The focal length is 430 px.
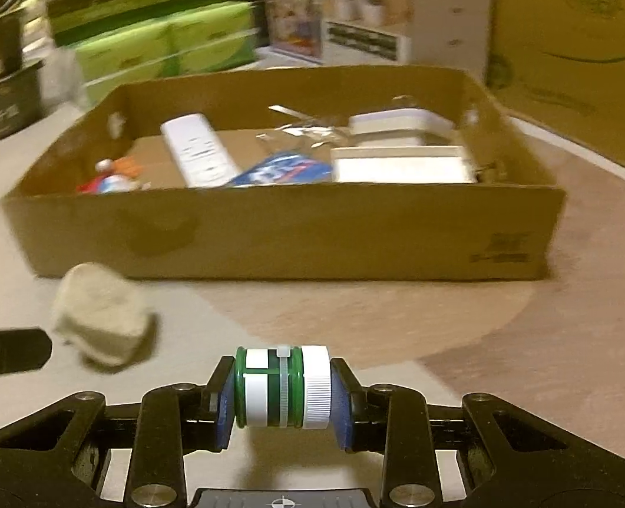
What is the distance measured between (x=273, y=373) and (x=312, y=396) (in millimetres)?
13

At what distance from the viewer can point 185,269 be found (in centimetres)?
24.9

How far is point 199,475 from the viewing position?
0.17m

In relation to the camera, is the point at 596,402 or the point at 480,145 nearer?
the point at 596,402

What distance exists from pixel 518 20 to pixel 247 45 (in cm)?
37.7

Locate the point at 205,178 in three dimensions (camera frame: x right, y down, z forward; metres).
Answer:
(-0.080, -0.057, 0.323)

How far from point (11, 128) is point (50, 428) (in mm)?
592

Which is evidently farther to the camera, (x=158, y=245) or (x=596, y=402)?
(x=158, y=245)

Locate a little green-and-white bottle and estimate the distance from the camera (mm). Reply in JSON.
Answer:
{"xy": [281, 387], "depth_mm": 120}

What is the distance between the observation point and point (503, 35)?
0.40 metres

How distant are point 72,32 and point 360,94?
1.310ft

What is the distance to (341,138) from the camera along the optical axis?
1.278ft

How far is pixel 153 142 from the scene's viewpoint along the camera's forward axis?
1.321 feet

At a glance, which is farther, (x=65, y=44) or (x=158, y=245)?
(x=65, y=44)

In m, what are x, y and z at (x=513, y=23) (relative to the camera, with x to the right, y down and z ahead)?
(0.215, -0.242, 0.383)

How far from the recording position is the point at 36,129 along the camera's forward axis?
1.602 feet

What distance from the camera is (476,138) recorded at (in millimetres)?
346

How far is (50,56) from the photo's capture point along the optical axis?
54.1 centimetres
